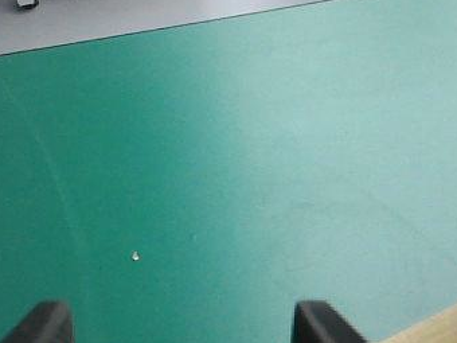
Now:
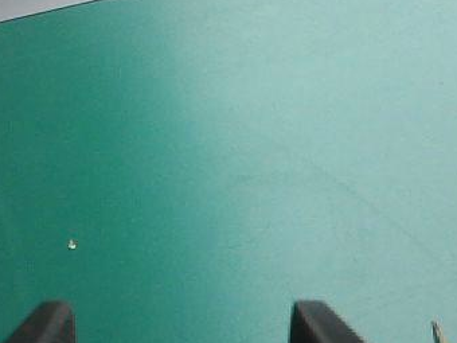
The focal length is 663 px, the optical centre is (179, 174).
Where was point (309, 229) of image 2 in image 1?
[367, 259]
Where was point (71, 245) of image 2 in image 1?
[135, 257]
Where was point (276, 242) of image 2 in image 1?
[333, 269]
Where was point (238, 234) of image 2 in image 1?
[296, 259]
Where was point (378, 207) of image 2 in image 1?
[436, 243]
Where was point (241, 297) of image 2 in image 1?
hidden
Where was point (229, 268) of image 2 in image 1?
[286, 290]
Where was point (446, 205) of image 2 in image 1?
out of view
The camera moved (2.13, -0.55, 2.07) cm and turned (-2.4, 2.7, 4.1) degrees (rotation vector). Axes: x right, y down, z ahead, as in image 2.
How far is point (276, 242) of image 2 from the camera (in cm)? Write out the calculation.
In image 1: (333, 269)
Lens distortion: small
Without the rotation = (333, 269) rotated by (2.4, -2.7, -4.1) degrees = (305, 230)
Disparity in x = 305 − 276 = 29 px
Pixels from centre = 305 − 179 = 126 px
Depth = (focal length × move right − pixels from centre × move ahead) / disparity = (663 × 2.13 − 126 × 2.07) / 29 = (1412.19 − 260.82) / 29 = 1151.37 / 29 = 39.7 cm
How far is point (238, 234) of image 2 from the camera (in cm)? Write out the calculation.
In image 1: (296, 259)
Lens distortion: small
Without the rotation = (296, 259) rotated by (2.4, -2.7, -4.1) degrees = (268, 223)
Disparity in x = 268 − 238 = 30 px
Pixels from centre = 268 − 179 = 89 px
Depth = (focal length × move right − pixels from centre × move ahead) / disparity = (663 × 2.13 − 89 × 2.07) / 30 = (1412.19 − 184.23) / 30 = 1227.96 / 30 = 40.9 cm
